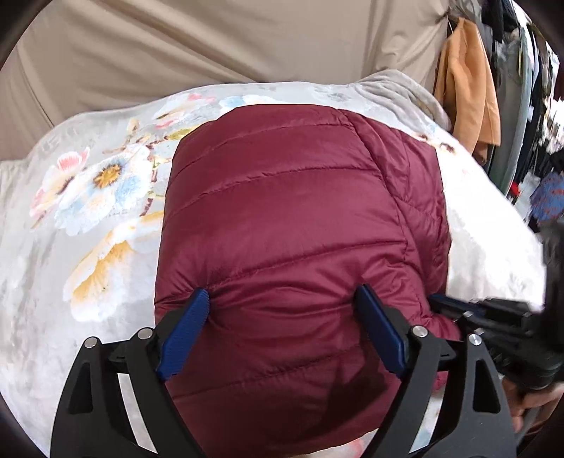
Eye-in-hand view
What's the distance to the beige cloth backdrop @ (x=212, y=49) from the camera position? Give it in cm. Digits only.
36.6
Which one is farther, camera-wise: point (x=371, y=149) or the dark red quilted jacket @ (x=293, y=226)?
point (x=371, y=149)
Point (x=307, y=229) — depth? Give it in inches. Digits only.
4.8
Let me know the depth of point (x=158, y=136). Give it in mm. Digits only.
340
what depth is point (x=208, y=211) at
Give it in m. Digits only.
0.134
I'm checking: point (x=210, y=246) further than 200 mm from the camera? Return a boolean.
False
